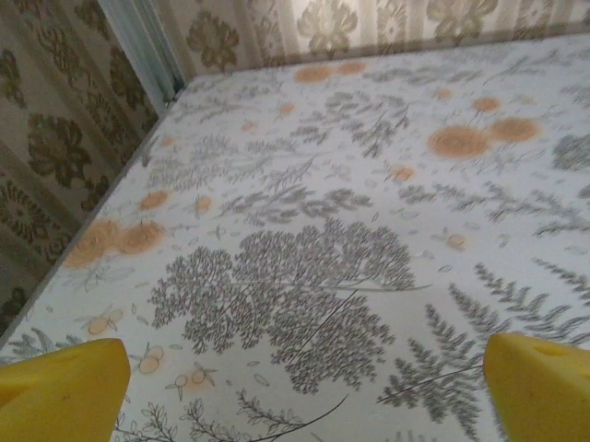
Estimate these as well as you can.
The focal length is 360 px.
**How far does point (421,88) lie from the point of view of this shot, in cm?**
The camera is 32.0 cm from point (421,88).

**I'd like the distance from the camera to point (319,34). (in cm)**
41.2 cm, roughly.

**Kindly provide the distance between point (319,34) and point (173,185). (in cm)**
Close to 25.5 cm.

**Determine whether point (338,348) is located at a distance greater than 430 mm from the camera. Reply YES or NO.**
NO

